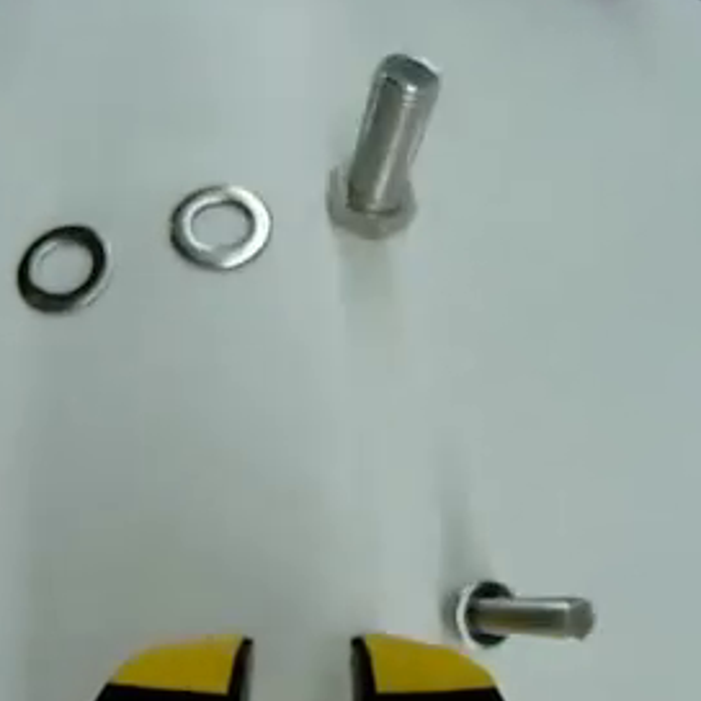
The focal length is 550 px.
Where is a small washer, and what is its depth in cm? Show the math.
Location: (225, 194)
Edge pixels: (171, 228), (269, 228)
Size in the image = 269 - 171 = 98 px
True size ≈ 3.5 cm
Distance from the camera = focal length * true size / size in the image = 550 * 3.5 / 98 = 19.6 cm
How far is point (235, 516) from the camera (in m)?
0.154
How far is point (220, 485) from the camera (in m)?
0.157
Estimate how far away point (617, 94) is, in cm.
24.4
